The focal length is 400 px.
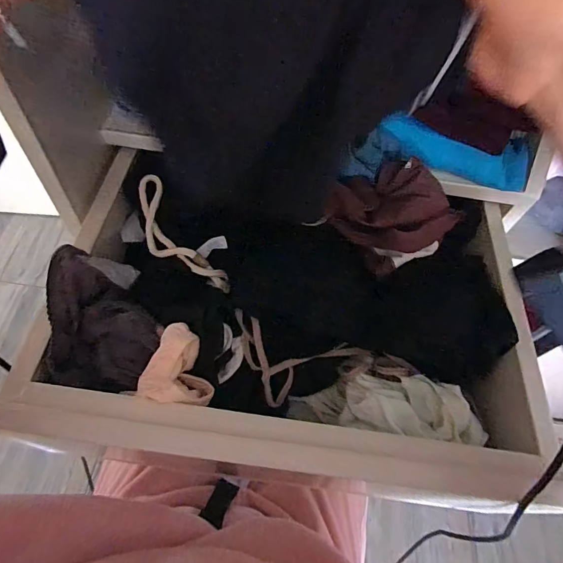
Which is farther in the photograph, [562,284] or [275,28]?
[275,28]

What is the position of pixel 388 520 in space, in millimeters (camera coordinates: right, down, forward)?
(217, 484, 833)

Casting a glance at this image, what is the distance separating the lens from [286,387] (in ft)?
1.346

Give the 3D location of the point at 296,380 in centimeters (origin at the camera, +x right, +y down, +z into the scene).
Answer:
(1.6, 10.7, 43.8)

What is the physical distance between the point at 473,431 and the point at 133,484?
453 millimetres

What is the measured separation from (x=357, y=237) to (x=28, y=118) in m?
0.312

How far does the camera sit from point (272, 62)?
36.8cm

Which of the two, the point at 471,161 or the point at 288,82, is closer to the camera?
the point at 288,82

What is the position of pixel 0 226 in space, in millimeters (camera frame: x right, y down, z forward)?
(-806, -160, 1118)

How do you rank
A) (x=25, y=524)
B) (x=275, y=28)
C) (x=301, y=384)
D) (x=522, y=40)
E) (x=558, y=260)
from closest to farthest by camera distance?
(x=522, y=40), (x=558, y=260), (x=25, y=524), (x=275, y=28), (x=301, y=384)

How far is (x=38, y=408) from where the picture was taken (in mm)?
329

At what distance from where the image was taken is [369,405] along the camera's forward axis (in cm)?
36.5

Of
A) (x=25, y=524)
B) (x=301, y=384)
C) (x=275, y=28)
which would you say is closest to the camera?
(x=25, y=524)

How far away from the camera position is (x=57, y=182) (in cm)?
37.6

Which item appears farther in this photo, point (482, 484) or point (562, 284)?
point (482, 484)

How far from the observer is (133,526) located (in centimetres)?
34.8

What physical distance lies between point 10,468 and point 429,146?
941 millimetres

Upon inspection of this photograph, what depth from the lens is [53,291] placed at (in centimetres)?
34.5

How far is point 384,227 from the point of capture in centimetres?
39.8

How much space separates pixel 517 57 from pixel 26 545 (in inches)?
15.65

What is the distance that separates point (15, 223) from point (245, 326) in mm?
1057

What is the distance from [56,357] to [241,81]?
0.993ft

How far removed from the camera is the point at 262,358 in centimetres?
40.4
